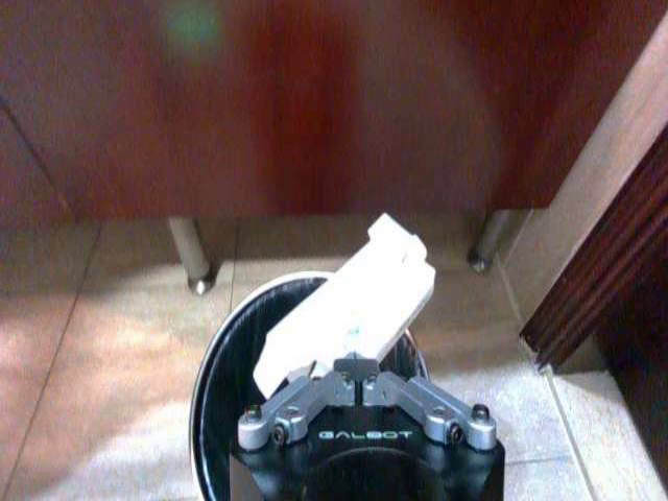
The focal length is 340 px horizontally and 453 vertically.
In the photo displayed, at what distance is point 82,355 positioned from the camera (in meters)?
0.611

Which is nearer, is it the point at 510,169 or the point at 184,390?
the point at 510,169

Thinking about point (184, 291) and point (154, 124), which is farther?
point (184, 291)

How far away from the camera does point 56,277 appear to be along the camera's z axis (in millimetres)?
682

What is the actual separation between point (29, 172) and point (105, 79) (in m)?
0.164

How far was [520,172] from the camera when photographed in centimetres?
53.1

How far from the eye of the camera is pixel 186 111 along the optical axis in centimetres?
41.1

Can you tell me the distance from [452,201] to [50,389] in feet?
2.359

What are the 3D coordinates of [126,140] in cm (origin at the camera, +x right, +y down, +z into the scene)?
(-26.5, -11.1, 42.6)

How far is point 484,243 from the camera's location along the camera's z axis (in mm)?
704

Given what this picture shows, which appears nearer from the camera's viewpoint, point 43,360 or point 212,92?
point 212,92

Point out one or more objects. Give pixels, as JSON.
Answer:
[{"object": "white flat packet", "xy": [350, 302]}, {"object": "dark round trash bin", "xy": [214, 376]}]

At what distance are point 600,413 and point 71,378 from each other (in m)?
0.918

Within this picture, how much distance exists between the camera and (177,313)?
65.9 cm

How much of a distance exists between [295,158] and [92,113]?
9.64 inches

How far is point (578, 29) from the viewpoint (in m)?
0.400

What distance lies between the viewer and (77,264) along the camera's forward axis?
0.699 meters

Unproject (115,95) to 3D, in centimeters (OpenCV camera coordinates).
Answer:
(-25.6, -14.1, 39.0)
